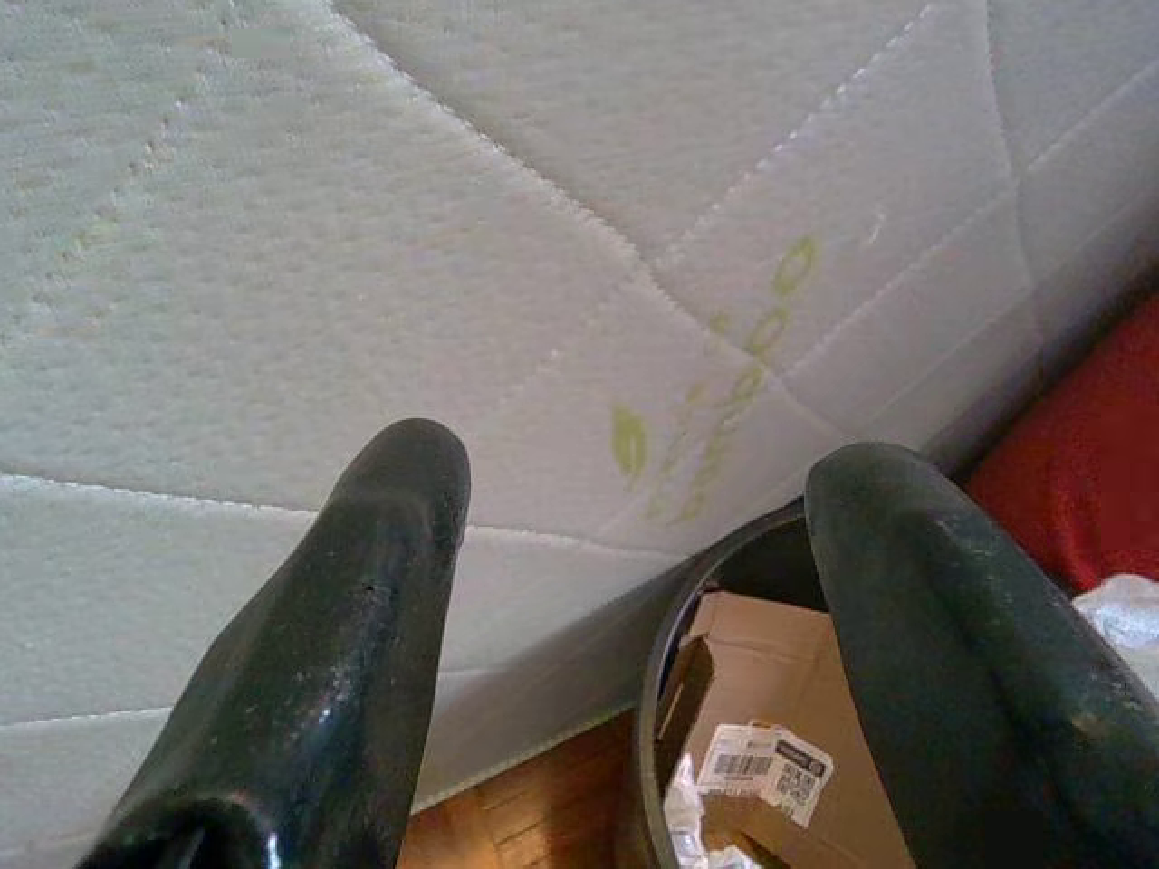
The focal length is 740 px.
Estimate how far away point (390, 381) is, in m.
0.182
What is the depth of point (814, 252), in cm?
23.3
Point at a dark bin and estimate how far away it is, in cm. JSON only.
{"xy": [1011, 732], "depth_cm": 5.9}
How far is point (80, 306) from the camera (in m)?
0.130
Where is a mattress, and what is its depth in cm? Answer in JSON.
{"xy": [674, 248], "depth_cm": 19.8}
